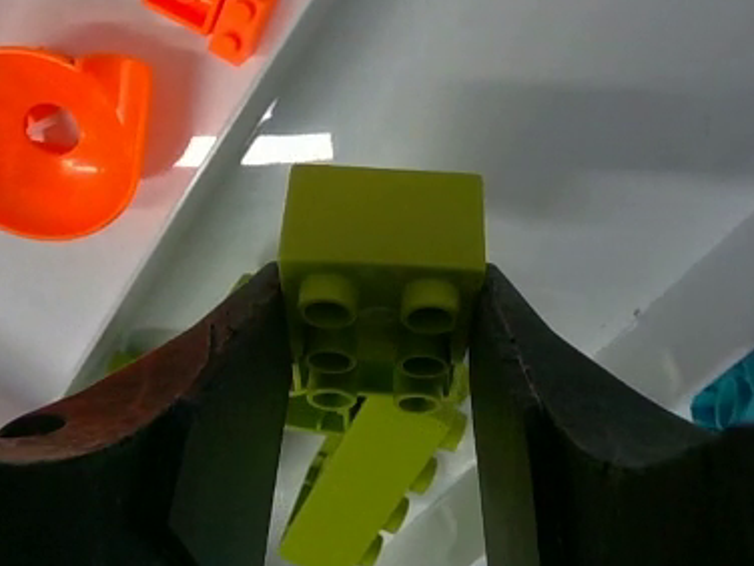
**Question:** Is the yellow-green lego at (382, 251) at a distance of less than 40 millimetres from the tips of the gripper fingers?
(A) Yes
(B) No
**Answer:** A

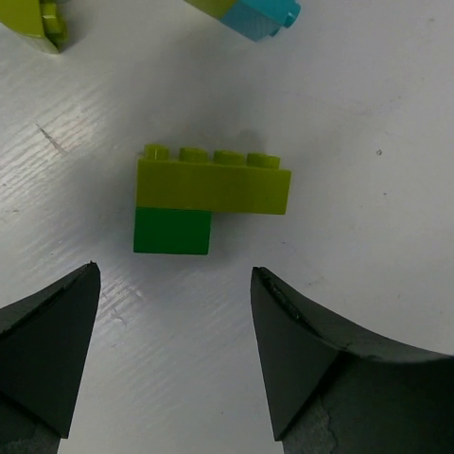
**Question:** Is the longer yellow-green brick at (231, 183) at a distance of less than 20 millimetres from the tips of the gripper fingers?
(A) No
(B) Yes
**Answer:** A

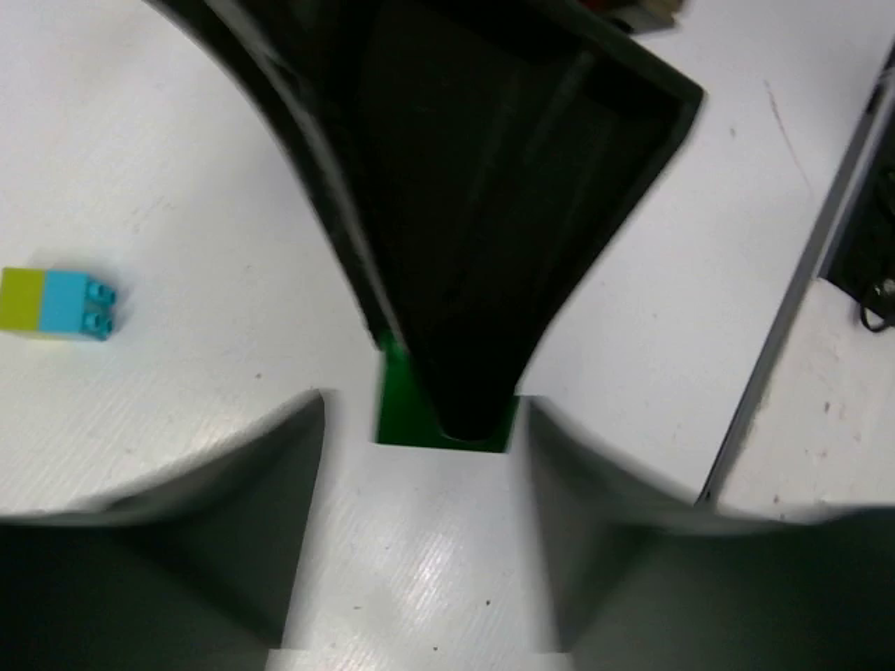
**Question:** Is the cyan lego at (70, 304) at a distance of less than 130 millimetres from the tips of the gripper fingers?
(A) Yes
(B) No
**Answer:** B

